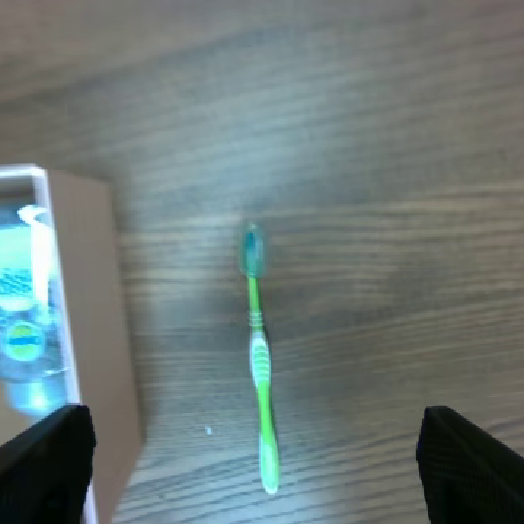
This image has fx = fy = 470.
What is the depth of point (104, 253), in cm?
28.6
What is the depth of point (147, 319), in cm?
32.3
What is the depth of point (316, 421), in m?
0.33
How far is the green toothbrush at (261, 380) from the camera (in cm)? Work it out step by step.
Physical size ≈ 19.2 cm
Opposite edges: (250, 224), (269, 494)
Size in the image = √((269 − 250)² + (494 − 224)²) = 271 px
Distance = focal length × physical size / size in the image = 470 × 19.2 / 271 = 33.3 cm
